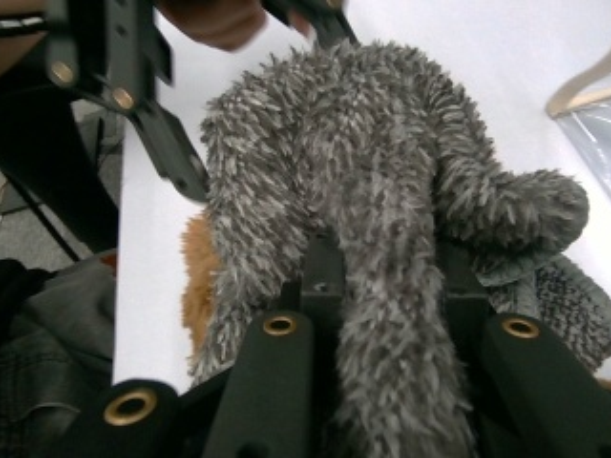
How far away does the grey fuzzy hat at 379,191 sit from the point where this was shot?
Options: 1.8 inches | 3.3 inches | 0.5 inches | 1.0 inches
3.3 inches
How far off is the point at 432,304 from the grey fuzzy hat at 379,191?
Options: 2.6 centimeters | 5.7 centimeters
2.6 centimeters
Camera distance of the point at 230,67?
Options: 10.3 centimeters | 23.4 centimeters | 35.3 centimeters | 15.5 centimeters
35.3 centimeters
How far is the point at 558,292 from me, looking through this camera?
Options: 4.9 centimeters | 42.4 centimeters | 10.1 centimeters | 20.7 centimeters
10.1 centimeters
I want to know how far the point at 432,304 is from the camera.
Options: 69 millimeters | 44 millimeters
69 millimeters
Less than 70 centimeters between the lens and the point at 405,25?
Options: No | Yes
Yes
